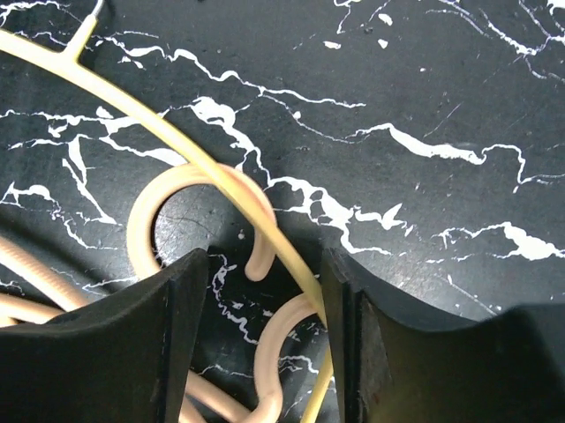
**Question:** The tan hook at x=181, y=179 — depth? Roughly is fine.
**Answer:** The z-distance from the camera to the tan hook at x=181, y=179 is 16 centimetres.

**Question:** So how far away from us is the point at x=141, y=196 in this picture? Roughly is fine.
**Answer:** The camera is separated from the point at x=141, y=196 by 15 centimetres.

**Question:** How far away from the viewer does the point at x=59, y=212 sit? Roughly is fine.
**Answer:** The range from the camera to the point at x=59, y=212 is 15 centimetres.

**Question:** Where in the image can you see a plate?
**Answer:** No plate in view, so I can't say.

